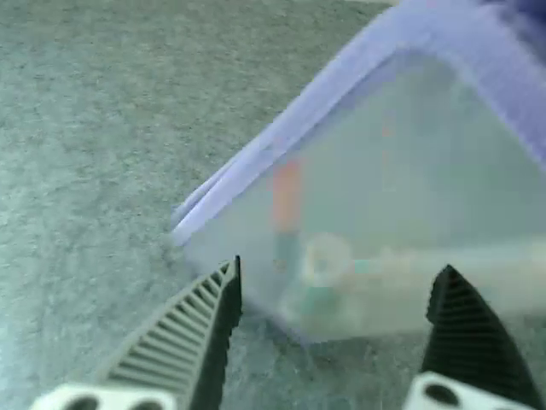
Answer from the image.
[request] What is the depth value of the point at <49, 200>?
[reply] 30.1 centimeters
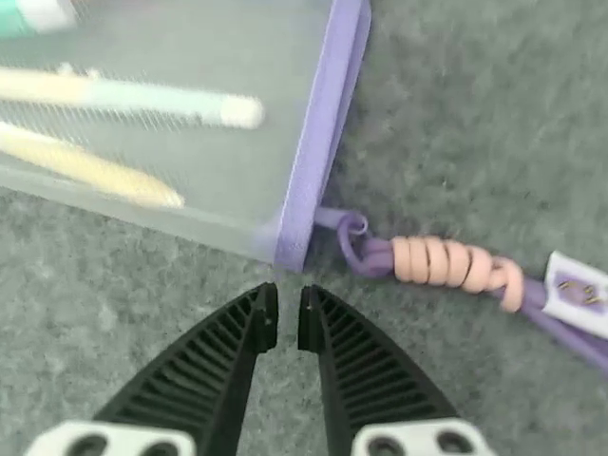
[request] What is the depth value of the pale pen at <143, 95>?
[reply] 17.6 centimeters
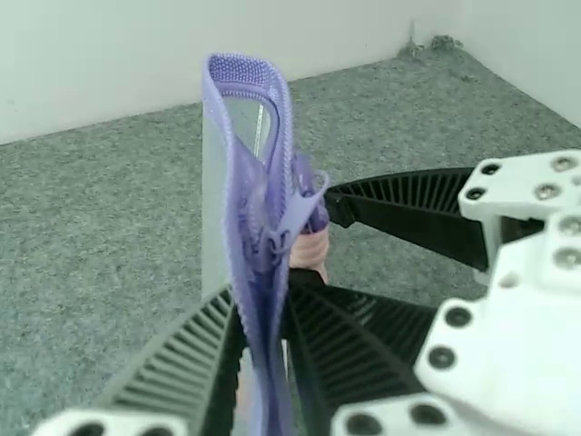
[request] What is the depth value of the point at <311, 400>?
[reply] 8.4 centimeters
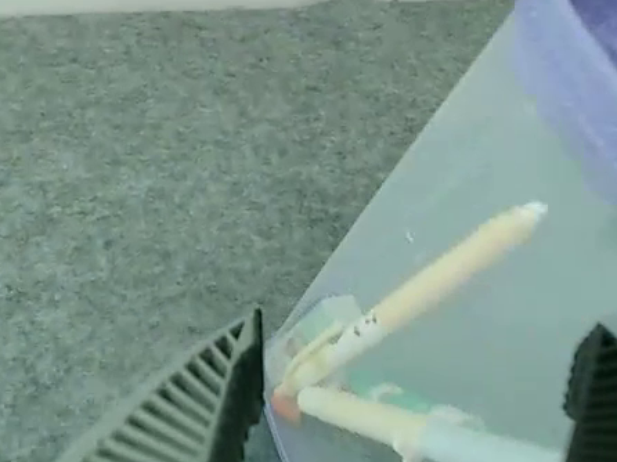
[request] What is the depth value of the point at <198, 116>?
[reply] 39.4 centimeters
